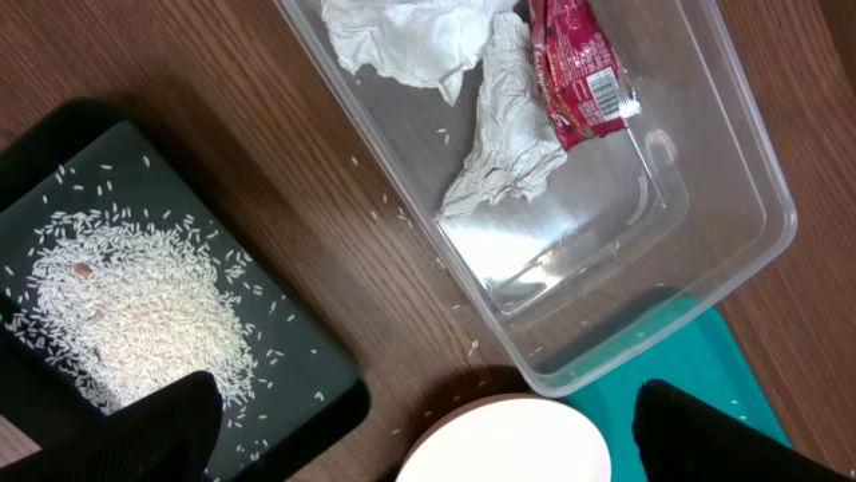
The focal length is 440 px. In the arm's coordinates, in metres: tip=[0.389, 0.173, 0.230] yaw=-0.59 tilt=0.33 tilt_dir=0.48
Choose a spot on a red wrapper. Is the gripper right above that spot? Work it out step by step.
Red wrapper: at (578, 66)
Spot straight below the gripper: (377, 234)
Offset right in the picture ≈ 0.130 m
Offset up in the picture ≈ 0.116 m
Picture right, in the arm's axes = (cos(yaw), sin(yaw)) = (cos(-0.59), sin(-0.59)) = (0.831, -0.556)
Picture up, in the arm's axes = (-sin(yaw), cos(yaw)) = (0.556, 0.831)
Move = offset right · picture right + offset up · picture up = 0.130 · (0.831, -0.556) + 0.116 · (0.556, 0.831) = (0.173, 0.024) m
New position = tip + move = (0.389, 0.173) + (0.173, 0.024) = (0.562, 0.197) m
Distance to move = √(0.173² + 0.024²) = 0.175 m
Lined up (within 0.02 m)? 0.175 ≥ 0.02, so no
